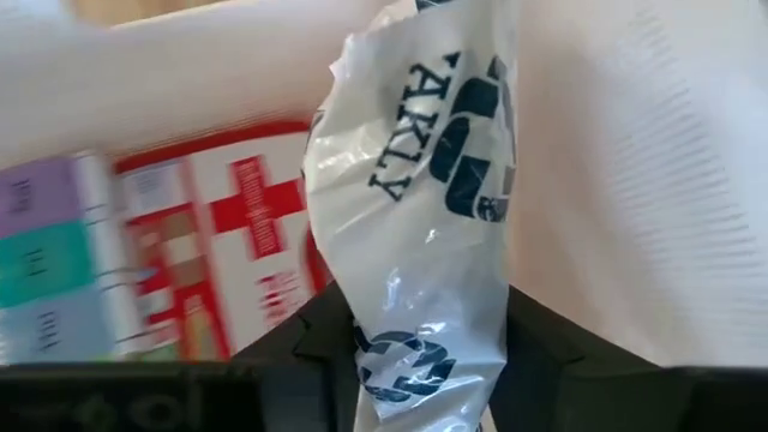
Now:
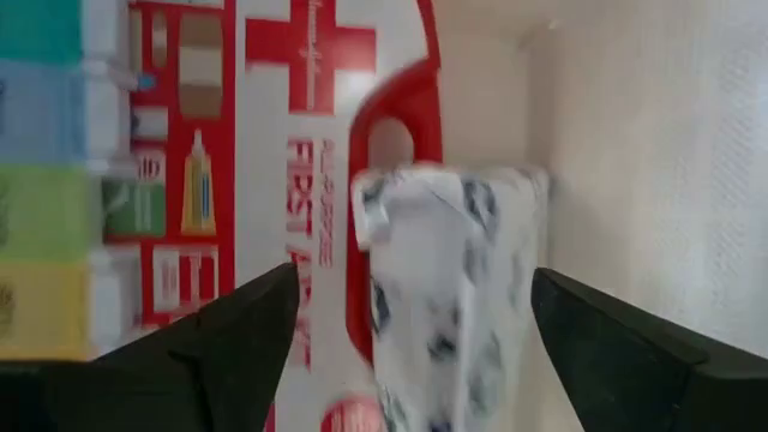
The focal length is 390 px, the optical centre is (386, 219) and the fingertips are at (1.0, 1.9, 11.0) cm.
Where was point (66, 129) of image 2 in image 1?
[98, 328]
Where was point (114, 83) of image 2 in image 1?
[123, 284]
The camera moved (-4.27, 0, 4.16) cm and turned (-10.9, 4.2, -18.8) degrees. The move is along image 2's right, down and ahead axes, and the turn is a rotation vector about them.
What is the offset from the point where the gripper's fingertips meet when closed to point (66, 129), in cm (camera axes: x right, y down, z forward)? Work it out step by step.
In image 1: (98, 328)
Lens distortion: small, but the shift is too small to rely on once the turn is undone
Depth by eye ≈ 12.6 cm
Right of the camera ≈ -10.5 cm
Down from the camera ≈ -3.0 cm
Offset = (right, down, depth) − fingertips = (-10.5, -3.0, 12.6) − (1.0, 1.9, 11.0) = (-11.5, -4.9, 1.6) cm
Would the fingertips close on that exact spot? no
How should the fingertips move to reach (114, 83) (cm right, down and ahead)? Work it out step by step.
In image 1: (123, 284)
Lens distortion: small
Without the rotation = (123, 284) rotated by (10.9, -4.2, 18.8) degrees = (82, 114)
Disparity in x = 82 − 114 = -32 px
Pixels from centre = 82 − 386 = -304 px
Depth = (focal length × move right − pixels from centre × move ahead) ÷ disparity = (390 × (-4.27) − (-304) × 4.16) ÷ (-32) = (-1665.3 − (-1264.64)) ÷ (-32) = -400.66 ÷ (-32) = 12.5 cm
Right of the camera ≈ -8.9 cm
Down from the camera ≈ -4.4 cm
Offset = (right, down, depth) − fingertips = (-8.9, -4.4, 12.5) − (1.0, 1.9, 11.0) = (-9.9, -6.3, 1.5) cm
Would the fingertips close on that exact spot? no
